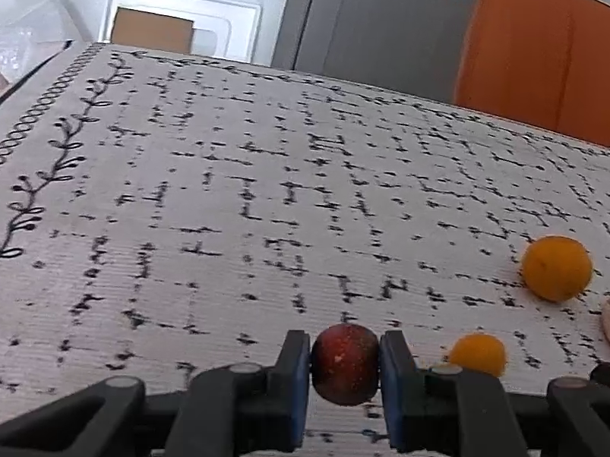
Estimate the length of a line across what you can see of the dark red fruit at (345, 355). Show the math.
Physical size ~ 2.1 cm
Opposite edges: (345, 322), (345, 406)
Apparent size = 406 - 322 = 84 px
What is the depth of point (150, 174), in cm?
29.2
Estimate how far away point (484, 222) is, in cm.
34.0
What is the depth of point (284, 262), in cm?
25.2
